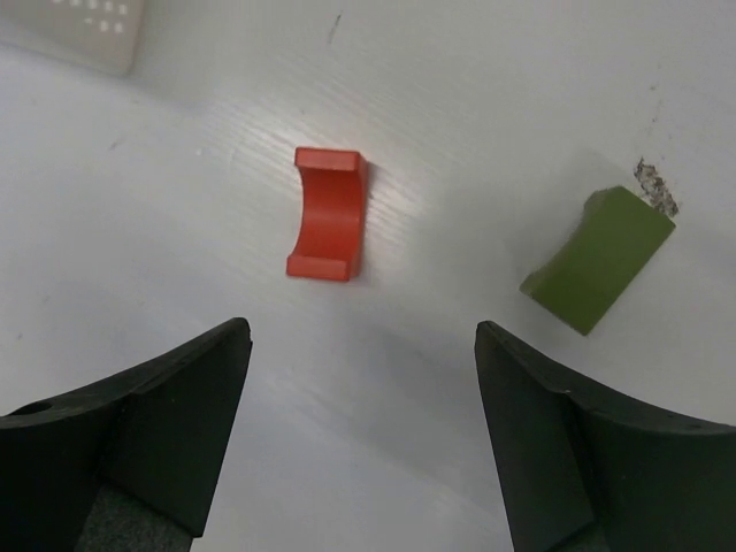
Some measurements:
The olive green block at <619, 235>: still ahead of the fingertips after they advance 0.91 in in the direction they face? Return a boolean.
True
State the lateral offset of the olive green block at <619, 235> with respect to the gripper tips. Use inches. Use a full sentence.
With respect to the gripper tips, the lateral displacement of the olive green block at <619, 235> is 4 in right.
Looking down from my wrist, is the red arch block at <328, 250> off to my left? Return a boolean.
True
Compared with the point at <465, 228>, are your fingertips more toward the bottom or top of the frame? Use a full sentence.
The fingertips are closer to the bottom edge than the point at <465, 228>.
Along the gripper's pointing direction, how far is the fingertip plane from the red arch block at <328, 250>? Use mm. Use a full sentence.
Measured along the approach axis, the fingertips are short of the red arch block at <328, 250> by 66 mm.
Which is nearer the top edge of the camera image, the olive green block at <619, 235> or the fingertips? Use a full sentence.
The olive green block at <619, 235> is closer to the top edge than the fingertips.
